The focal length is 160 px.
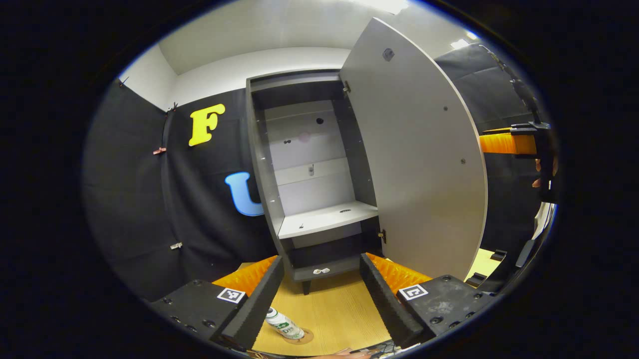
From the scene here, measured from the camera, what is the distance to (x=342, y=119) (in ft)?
2.231

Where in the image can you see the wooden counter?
(334, 309)

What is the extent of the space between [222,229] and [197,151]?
2.019 feet

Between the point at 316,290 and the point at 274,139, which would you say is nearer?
the point at 316,290

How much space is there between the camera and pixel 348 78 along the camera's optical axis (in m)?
0.457

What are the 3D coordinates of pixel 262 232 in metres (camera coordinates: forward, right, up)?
(0.895, -0.345, -0.357)

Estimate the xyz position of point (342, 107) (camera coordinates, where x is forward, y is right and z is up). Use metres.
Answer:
(0.631, 0.105, 0.370)

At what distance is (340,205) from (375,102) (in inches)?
21.03

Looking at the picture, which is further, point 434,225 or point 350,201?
point 350,201

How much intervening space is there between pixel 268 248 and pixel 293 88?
1.002 metres

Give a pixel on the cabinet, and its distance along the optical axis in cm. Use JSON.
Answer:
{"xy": [309, 169], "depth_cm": 76.3}

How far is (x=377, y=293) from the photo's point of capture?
80 millimetres

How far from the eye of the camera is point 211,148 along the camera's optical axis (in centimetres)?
85.7

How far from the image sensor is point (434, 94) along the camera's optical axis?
0.189 metres

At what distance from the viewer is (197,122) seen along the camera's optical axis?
2.734ft

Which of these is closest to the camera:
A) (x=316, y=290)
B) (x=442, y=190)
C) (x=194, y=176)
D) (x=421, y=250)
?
(x=442, y=190)

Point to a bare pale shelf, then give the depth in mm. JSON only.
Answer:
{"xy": [326, 218], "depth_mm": 572}

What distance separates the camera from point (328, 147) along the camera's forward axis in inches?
30.29

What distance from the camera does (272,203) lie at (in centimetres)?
53.8

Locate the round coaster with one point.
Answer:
[305, 338]

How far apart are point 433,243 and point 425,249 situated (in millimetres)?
39
